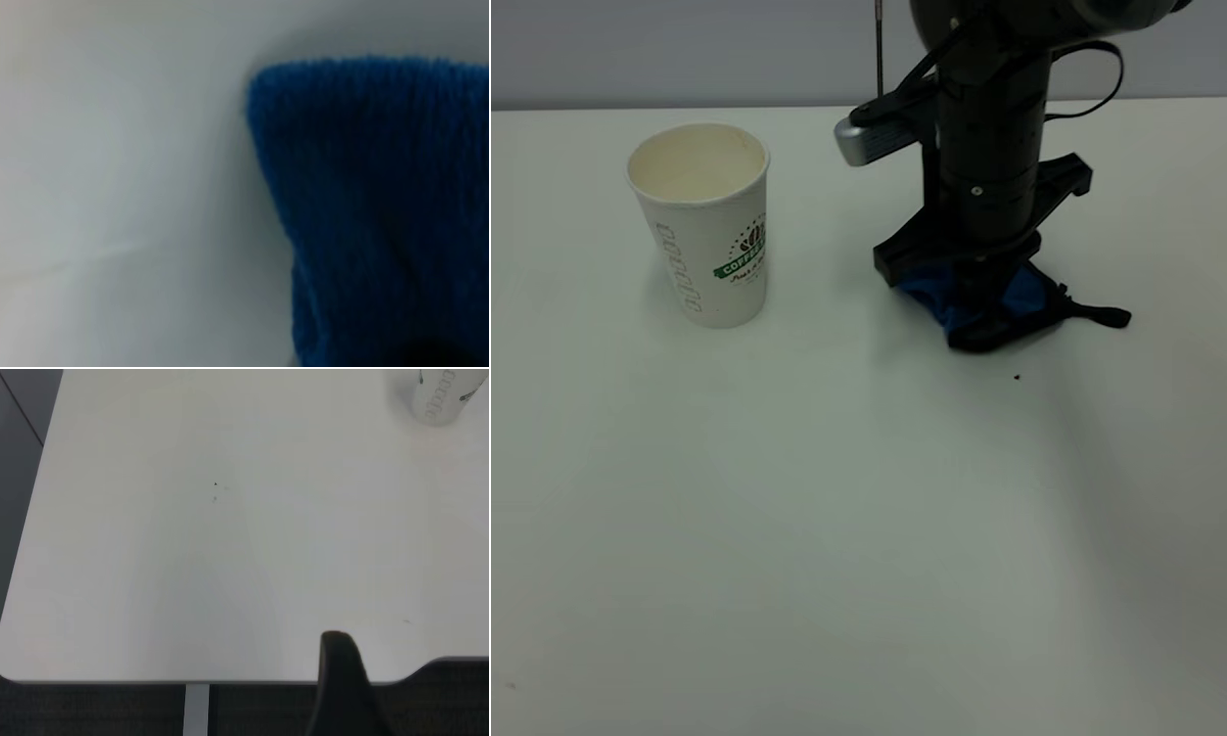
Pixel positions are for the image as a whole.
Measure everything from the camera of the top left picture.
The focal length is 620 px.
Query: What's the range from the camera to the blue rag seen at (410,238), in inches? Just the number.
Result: 4.3
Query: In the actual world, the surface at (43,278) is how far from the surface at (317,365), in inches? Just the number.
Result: 2.2
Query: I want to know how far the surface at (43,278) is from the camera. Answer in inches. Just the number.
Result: 4.8
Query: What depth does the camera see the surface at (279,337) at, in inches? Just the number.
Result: 5.1
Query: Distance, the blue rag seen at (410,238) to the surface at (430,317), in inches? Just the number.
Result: 0.6
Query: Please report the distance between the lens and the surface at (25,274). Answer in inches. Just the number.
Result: 4.7
